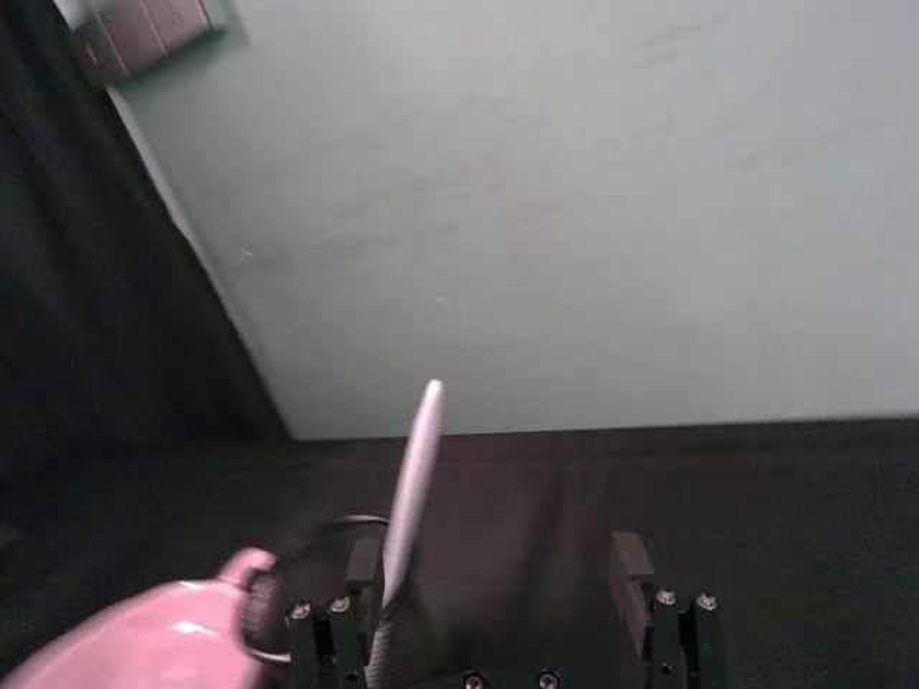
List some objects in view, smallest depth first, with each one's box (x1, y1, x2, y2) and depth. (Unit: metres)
- pink bowl: [0, 548, 274, 689]; 0.370 m
- black curtain: [0, 0, 286, 479]; 0.929 m

